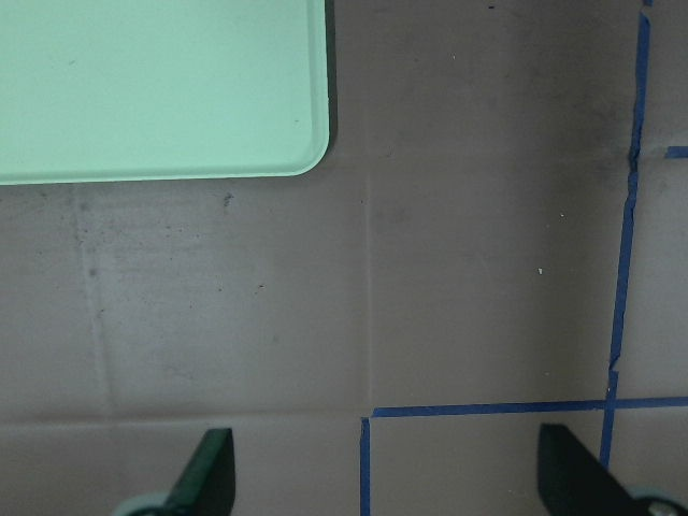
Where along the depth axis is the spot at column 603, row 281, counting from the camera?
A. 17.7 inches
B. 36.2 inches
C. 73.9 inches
A. 17.7 inches

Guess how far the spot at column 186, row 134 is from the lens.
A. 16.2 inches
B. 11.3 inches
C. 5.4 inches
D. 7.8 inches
A. 16.2 inches

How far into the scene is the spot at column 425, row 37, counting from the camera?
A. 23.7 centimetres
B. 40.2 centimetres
B. 40.2 centimetres

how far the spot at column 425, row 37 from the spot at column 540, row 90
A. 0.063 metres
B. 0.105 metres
B. 0.105 metres

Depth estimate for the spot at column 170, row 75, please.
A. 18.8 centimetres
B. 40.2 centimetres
B. 40.2 centimetres

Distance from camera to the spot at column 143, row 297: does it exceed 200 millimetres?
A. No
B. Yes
B. Yes

